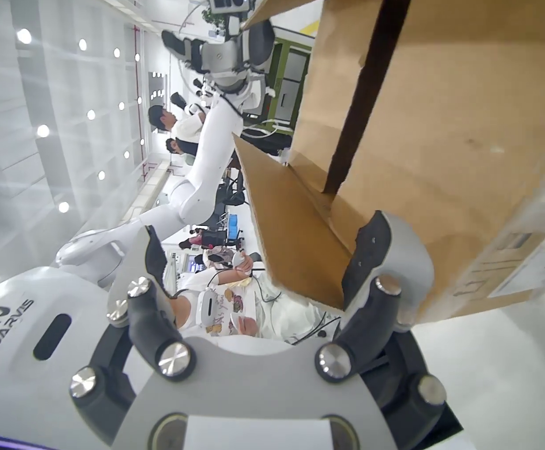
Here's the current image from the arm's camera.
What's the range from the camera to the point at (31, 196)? The point at (31, 196) has a depth from the camera of 3386 millimeters.
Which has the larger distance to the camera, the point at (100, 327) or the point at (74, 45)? Between the point at (100, 327) and the point at (74, 45), the more distant from the lens is the point at (74, 45).
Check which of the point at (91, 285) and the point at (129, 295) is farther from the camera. Out of the point at (91, 285) and the point at (129, 295), the one further from the camera is the point at (91, 285).
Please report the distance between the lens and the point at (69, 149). The picture puts the point at (69, 149) at a depth of 3853 millimeters.
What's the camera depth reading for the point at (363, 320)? The estimated depth of the point at (363, 320) from the camera is 66 millimeters.
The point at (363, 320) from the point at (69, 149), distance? The 3D distance between the point at (363, 320) and the point at (69, 149) comes to 5854 millimeters.
